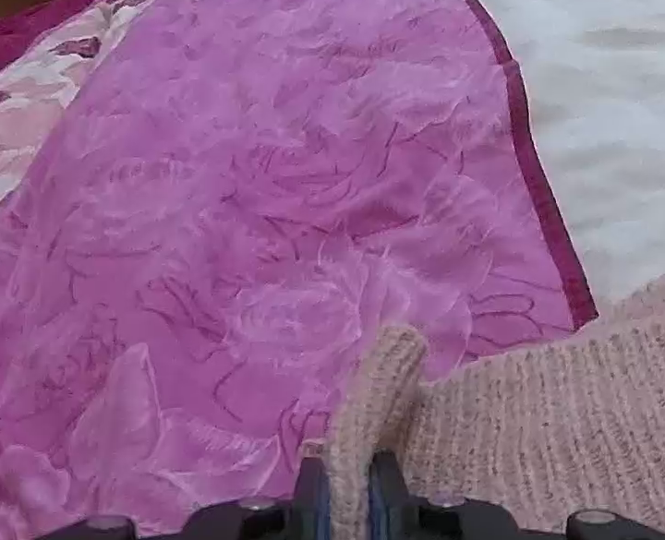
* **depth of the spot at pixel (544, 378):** 16.5 centimeters.
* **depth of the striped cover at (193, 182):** 34.0 centimeters.
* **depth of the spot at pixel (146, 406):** 20.2 centimeters.
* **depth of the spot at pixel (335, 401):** 20.9 centimeters.
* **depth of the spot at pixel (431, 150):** 31.2 centimeters.
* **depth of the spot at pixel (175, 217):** 30.9 centimeters.
